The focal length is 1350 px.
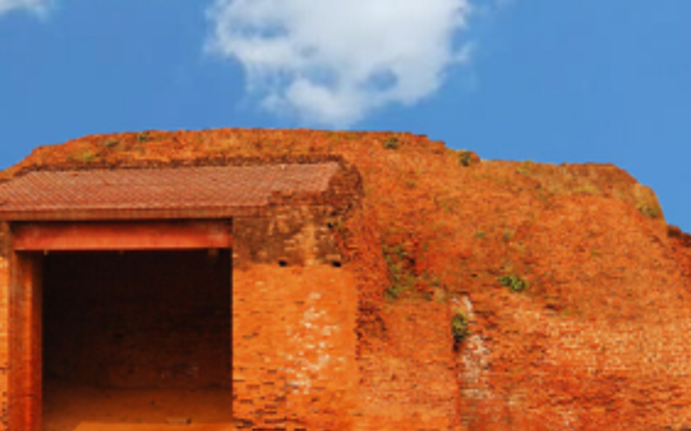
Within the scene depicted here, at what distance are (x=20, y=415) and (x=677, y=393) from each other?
9.67 metres

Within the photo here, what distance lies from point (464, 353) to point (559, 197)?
5473 millimetres

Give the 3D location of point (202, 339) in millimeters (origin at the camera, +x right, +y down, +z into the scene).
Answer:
(-2296, 1986, 21437)

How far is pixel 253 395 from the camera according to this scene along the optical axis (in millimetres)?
15604

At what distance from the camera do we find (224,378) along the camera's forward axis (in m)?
21.1

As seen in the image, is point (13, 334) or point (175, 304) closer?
point (13, 334)

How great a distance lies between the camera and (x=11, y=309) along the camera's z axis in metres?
16.4

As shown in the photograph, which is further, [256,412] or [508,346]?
[508,346]

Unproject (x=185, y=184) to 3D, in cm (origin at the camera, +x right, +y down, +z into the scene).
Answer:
(-212, -41, 1771)

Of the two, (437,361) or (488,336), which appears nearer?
(437,361)

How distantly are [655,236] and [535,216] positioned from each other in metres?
2.35

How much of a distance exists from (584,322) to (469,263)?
234 centimetres

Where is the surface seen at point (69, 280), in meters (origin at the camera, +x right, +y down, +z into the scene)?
(-4.50, 1.06, 21.67)

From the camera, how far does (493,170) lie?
2614cm

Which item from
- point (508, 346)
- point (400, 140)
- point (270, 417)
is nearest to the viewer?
point (270, 417)

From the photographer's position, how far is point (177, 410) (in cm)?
1963

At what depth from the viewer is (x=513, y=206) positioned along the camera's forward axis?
24071 millimetres

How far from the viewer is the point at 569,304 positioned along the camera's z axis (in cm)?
2102

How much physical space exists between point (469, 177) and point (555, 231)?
8.99 ft

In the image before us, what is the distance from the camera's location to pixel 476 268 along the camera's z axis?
72.3 feet

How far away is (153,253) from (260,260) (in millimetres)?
6208

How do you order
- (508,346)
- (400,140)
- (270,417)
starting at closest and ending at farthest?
(270,417) → (508,346) → (400,140)

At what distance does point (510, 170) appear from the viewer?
2630 centimetres
